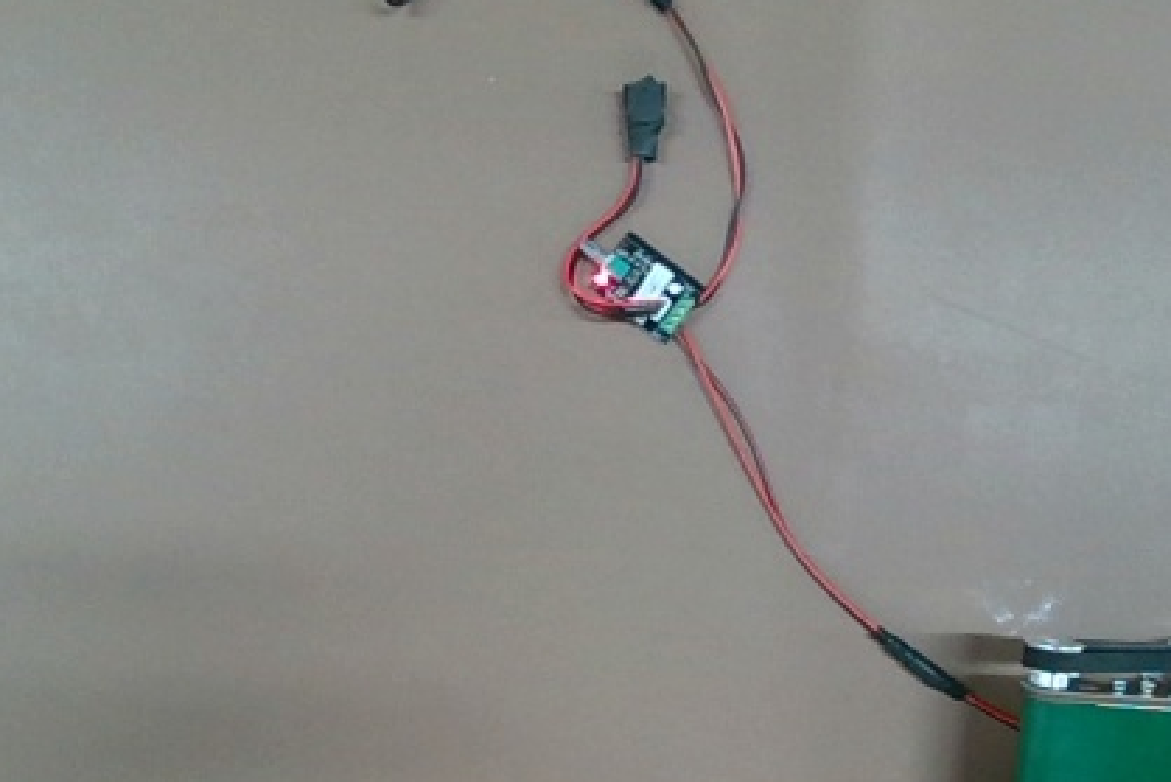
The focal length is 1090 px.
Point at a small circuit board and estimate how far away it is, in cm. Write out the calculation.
Location: (634, 276)
Edges: (607, 258), (686, 316)
Apparent size = √((686 − 607)² + (316 − 258)²) = 98 px
True size ≈ 4.9 cm
Distance from the camera = focal length × true size / apparent size = 1090 × 4.9 / 98 = 54.5 cm
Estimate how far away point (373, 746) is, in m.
0.589
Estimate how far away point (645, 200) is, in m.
0.554
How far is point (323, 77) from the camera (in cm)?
54.6
